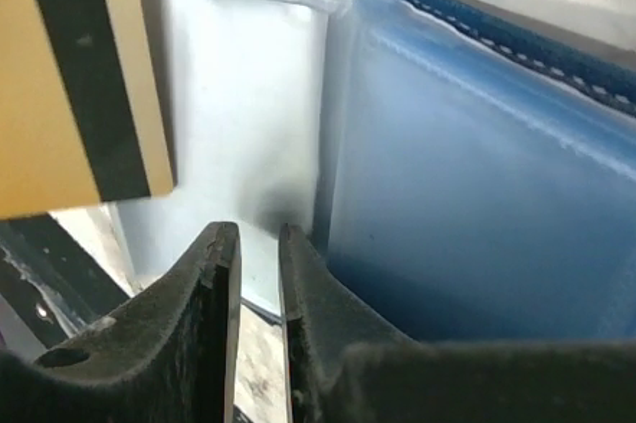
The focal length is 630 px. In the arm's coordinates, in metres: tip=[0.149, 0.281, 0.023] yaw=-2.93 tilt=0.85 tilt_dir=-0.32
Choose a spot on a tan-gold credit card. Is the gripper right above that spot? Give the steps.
Tan-gold credit card: pixel (19, 92)
Going straight down, the gripper lands at: (266, 232)
Gap right in the picture ≈ -0.031 m
Gap up in the picture ≈ 0.039 m
Picture right, in the arm's axes = (cos(yaw), sin(yaw)) = (cos(-2.93), sin(-2.93)) = (-0.978, -0.210)
Picture up, in the arm's axes = (-sin(yaw), cos(yaw)) = (0.210, -0.978)
Move = gap right × picture right + gap up × picture up = -0.031 × (-0.978, -0.210) + 0.039 × (0.210, -0.978) = (0.039, -0.032) m
New position = tip + move = (0.149, 0.281) + (0.039, -0.032) = (0.188, 0.249) m
Distance to move = √(0.039² + (-0.032)²) = 0.050 m
Lined up (within 0.02 m)? 0.050 ≥ 0.02, so no
